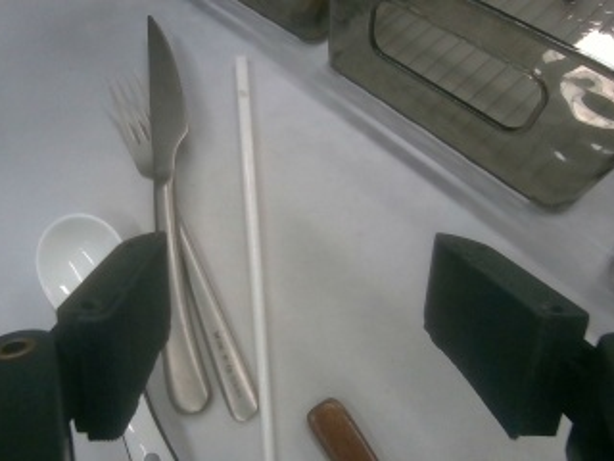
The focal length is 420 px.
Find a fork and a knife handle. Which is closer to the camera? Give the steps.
Fork: pixel (133, 120), depth ≈ 25.2 cm
Knife handle: pixel (229, 362), depth ≈ 18.1 cm
Depths: 18.1 < 25.2
Closer: knife handle
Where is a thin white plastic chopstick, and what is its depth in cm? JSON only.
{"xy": [242, 70], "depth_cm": 25.8}
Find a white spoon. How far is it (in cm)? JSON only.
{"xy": [79, 239], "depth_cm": 19.9}
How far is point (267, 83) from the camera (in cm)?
25.0
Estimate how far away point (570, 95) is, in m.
0.145
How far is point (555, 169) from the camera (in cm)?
17.1
